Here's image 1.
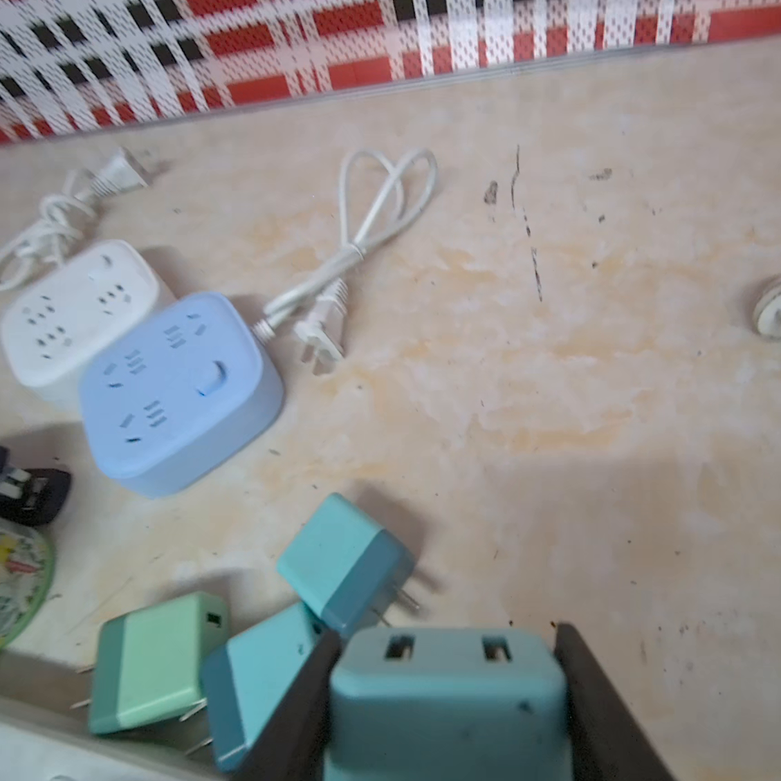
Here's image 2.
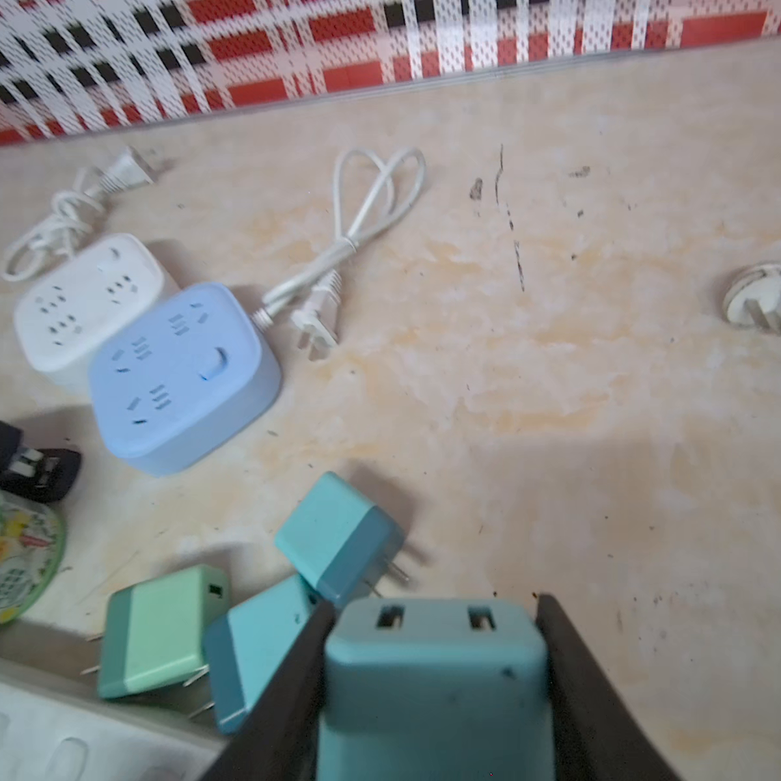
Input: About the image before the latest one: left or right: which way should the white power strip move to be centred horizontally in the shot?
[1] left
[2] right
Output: [2]
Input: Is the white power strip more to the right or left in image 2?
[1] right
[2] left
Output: [2]
